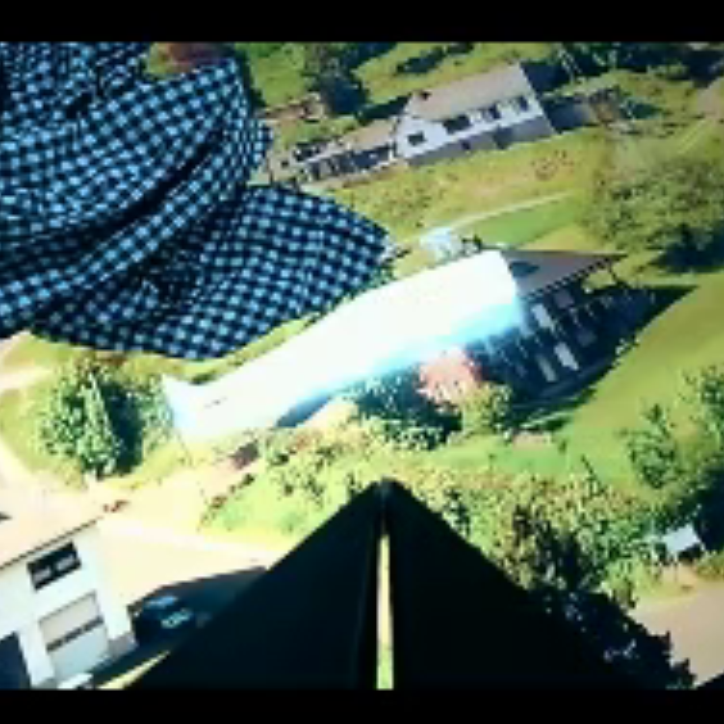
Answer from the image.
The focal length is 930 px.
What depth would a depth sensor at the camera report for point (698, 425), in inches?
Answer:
20.8 in
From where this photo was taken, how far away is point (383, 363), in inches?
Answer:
21.3 in
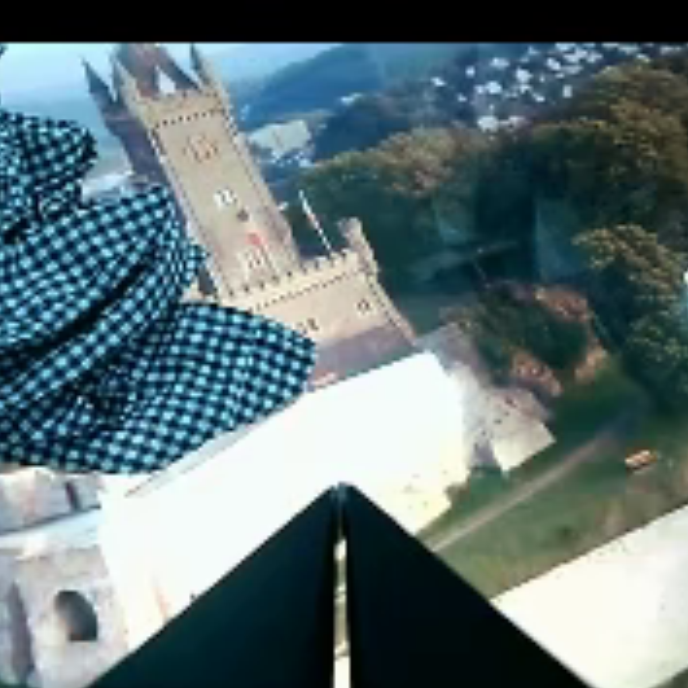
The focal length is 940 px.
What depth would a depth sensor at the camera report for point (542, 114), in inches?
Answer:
26.7 in
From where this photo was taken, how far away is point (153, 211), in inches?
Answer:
23.3 in
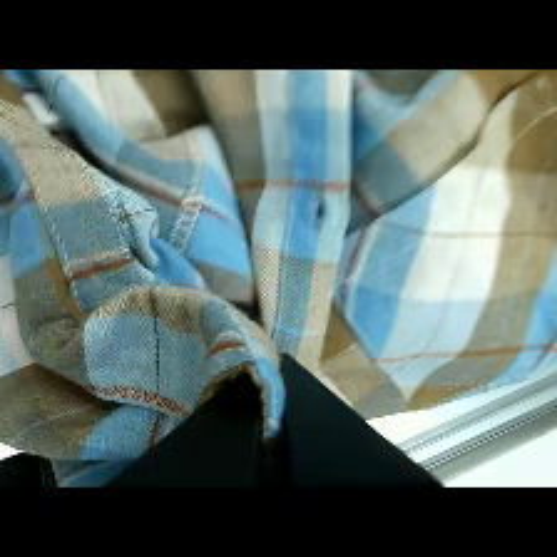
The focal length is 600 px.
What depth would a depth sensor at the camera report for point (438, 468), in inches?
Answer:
13.6 in
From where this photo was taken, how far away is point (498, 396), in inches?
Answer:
13.9 in
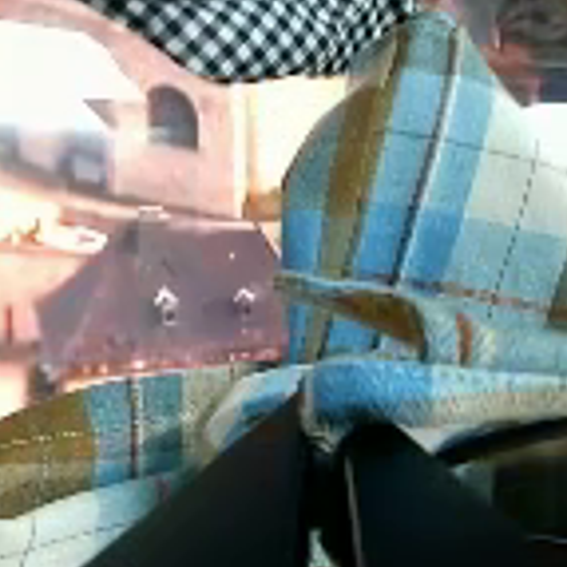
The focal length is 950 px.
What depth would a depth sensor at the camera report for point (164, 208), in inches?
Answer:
15.2 in
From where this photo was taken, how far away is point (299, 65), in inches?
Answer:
17.1 in
